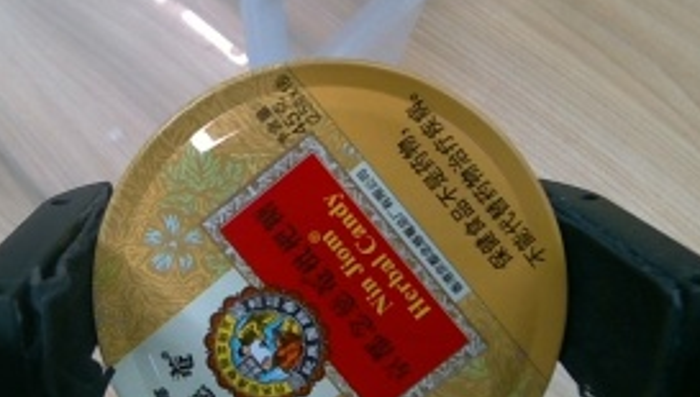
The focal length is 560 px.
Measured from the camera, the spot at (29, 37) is 23 cm away.
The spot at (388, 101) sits 7 cm from the camera.
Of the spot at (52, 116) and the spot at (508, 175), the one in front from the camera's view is the spot at (508, 175).
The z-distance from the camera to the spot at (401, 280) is 8 cm.
